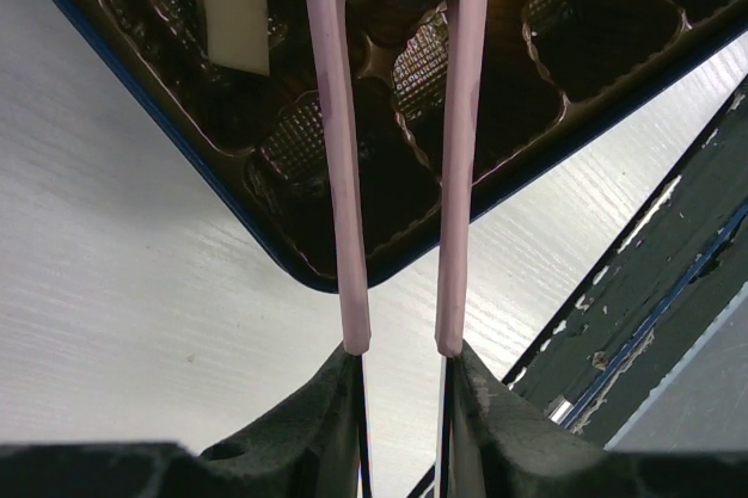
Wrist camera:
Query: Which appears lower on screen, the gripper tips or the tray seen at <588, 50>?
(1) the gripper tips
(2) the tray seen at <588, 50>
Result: (1)
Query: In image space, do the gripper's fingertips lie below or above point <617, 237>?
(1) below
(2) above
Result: (1)
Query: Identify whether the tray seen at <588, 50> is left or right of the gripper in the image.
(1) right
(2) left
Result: (1)
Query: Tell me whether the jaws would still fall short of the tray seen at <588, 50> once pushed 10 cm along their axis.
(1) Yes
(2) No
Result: (2)
